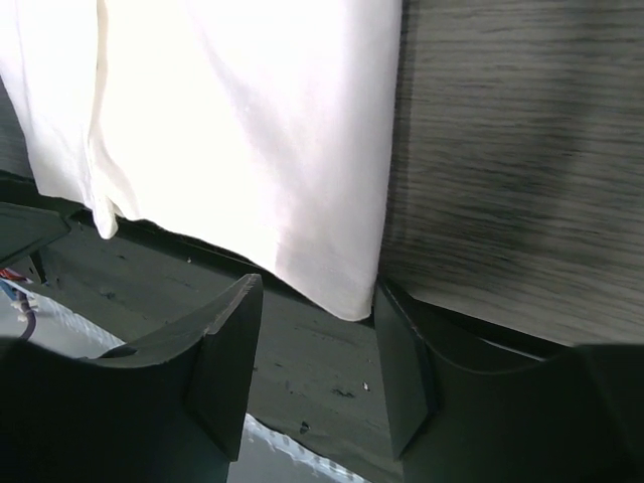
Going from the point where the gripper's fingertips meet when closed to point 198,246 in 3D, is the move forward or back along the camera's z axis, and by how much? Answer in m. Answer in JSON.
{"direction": "forward", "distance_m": 0.059}

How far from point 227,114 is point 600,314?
0.137 m

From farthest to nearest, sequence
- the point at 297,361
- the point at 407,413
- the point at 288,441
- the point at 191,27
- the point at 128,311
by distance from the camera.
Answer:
1. the point at 128,311
2. the point at 288,441
3. the point at 297,361
4. the point at 191,27
5. the point at 407,413

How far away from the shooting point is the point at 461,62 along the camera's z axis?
10.3 cm

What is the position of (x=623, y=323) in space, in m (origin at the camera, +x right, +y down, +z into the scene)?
(0.085, 0.023, 0.110)

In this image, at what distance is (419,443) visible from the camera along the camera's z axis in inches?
3.23

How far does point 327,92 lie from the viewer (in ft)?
0.398

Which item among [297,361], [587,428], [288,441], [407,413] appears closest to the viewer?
[587,428]

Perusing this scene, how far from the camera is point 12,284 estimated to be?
40.5 centimetres

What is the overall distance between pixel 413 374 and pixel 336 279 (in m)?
0.064

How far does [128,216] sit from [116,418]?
0.165 metres

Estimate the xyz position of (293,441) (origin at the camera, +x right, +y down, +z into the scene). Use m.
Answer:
(-0.018, 0.122, 0.238)

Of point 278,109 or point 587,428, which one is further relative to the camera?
point 278,109

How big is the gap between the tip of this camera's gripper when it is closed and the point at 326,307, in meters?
0.010

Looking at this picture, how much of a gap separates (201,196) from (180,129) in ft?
0.096

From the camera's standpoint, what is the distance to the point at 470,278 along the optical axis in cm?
12.9

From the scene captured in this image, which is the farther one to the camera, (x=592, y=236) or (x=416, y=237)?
(x=416, y=237)

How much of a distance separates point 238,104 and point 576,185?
0.357 ft

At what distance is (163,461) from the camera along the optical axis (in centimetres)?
6.6

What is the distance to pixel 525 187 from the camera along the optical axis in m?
0.108

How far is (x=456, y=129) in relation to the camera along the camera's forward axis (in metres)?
0.111

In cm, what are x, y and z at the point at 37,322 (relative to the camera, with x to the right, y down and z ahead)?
(-30.7, 8.8, 41.9)

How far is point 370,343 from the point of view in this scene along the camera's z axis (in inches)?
6.65

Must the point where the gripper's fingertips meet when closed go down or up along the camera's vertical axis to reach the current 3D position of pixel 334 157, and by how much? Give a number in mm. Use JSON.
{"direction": "up", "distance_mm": 45}

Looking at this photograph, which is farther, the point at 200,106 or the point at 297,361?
the point at 297,361

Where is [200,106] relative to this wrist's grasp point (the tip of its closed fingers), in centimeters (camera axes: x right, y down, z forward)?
(-4.4, -7.0, 0.1)

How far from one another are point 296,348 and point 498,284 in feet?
0.356
